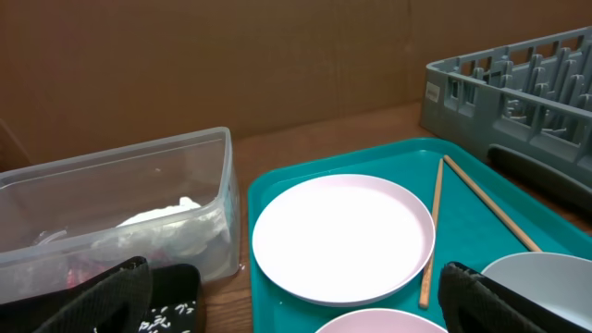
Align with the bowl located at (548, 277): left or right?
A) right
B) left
A
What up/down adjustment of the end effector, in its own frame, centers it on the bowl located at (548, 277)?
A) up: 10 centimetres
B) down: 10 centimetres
B
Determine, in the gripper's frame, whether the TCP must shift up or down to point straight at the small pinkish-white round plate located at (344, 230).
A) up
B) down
B
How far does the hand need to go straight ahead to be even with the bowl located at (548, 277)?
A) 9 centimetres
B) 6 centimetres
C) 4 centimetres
A
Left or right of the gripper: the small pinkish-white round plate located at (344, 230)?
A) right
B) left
A
